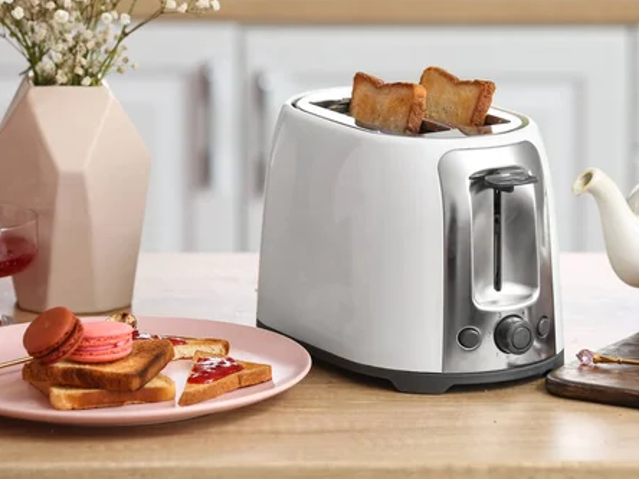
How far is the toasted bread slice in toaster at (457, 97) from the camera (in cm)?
195.0
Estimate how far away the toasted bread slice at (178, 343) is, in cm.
189.5
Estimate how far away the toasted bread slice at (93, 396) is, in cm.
179.2
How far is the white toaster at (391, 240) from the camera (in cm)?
185.5
